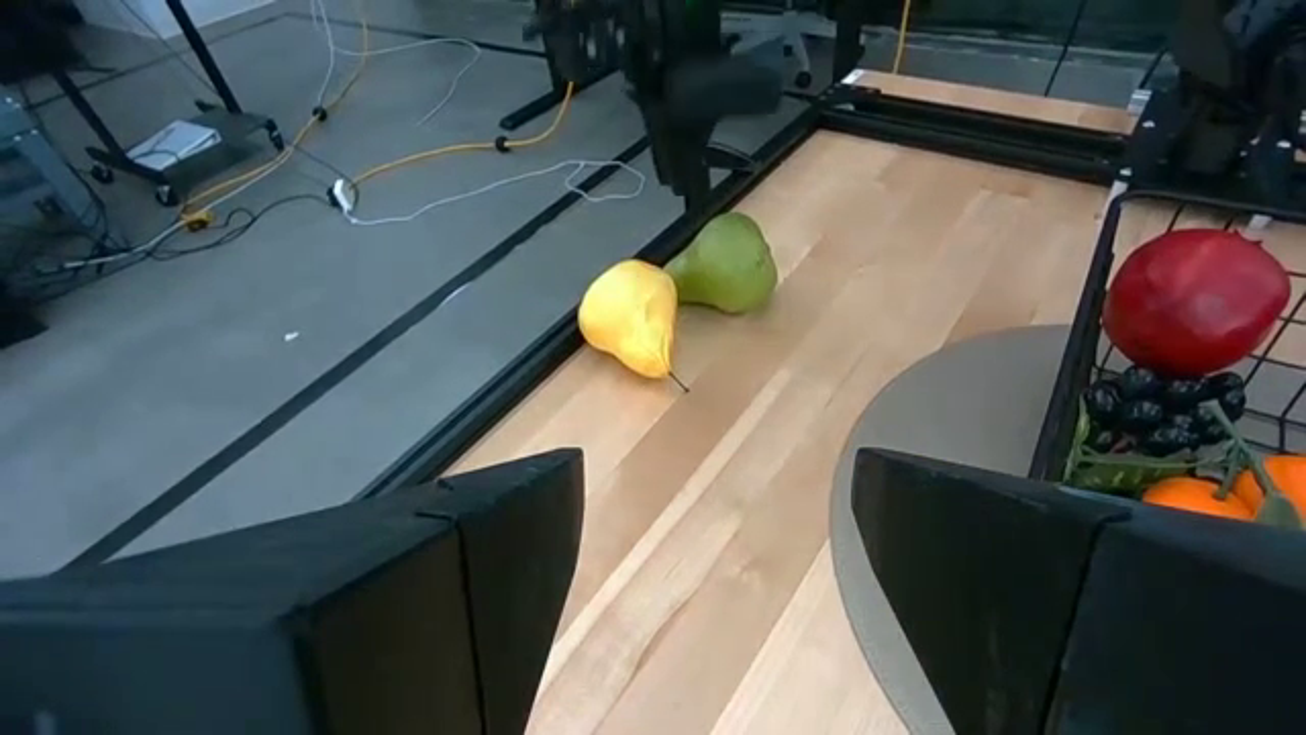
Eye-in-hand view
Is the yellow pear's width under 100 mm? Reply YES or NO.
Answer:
YES
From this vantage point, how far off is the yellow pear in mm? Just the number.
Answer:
510
